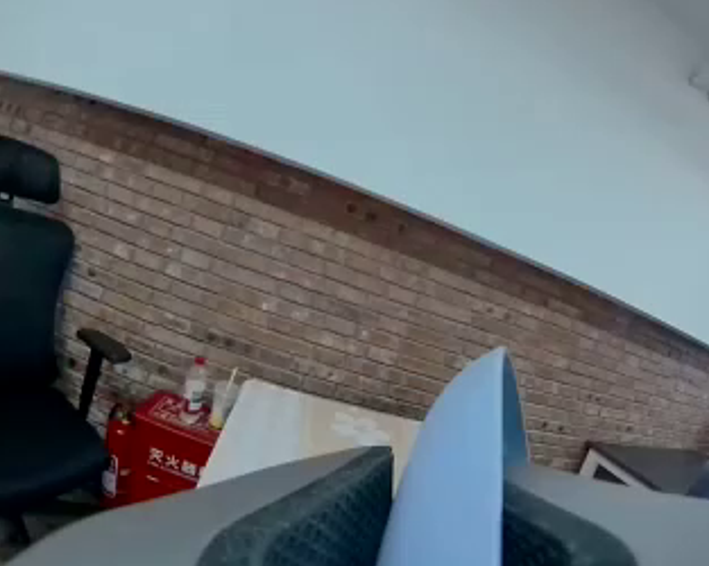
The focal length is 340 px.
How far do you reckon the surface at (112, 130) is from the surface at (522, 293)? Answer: 1.82 meters
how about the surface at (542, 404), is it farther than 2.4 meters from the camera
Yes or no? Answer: no
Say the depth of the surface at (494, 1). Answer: 1.06 meters
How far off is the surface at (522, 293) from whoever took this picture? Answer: 1.34 meters
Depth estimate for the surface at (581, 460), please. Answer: 1.43 meters
